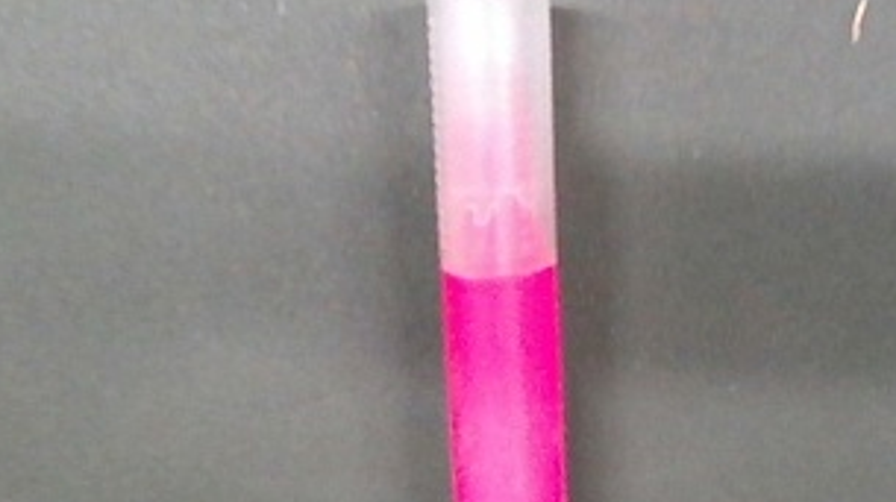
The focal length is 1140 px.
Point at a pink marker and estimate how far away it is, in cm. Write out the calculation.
Location: (497, 406)
Edges: (451, 455), (565, 450)
Size in pixels = sqrt((565 - 451)^2 + (455 - 450)^2) = 114 px
Actual size: about 1.5 cm
Distance = focal length * actual size / size in pixels = 1140 * 1.5 / 114 = 15.0 cm
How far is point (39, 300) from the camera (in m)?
0.168
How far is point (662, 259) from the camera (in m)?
0.166
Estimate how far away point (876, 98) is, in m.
0.161
